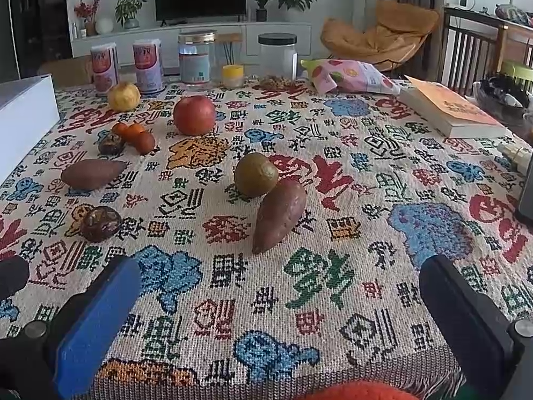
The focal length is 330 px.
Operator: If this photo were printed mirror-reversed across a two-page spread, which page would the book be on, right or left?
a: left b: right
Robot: a
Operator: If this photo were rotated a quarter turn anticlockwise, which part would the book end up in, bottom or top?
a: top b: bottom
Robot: a
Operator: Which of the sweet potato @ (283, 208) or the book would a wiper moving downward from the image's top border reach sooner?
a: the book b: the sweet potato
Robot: a
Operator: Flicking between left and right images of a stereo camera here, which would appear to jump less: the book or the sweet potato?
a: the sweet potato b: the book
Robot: b
